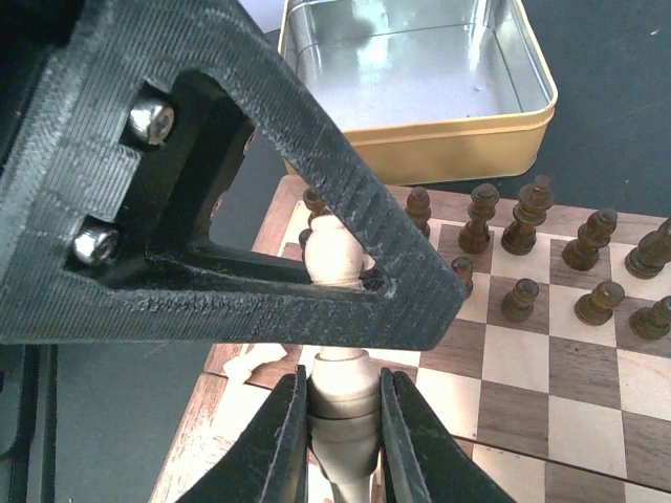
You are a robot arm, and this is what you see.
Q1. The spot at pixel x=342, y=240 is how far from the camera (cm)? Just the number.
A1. 8.7

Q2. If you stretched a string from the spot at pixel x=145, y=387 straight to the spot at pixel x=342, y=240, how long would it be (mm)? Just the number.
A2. 217

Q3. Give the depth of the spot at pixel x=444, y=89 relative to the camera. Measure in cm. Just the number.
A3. 34.5

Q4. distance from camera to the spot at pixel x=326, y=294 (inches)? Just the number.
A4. 3.0

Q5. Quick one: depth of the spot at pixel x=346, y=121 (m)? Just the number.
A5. 0.343

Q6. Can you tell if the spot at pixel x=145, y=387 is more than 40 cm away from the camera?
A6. no

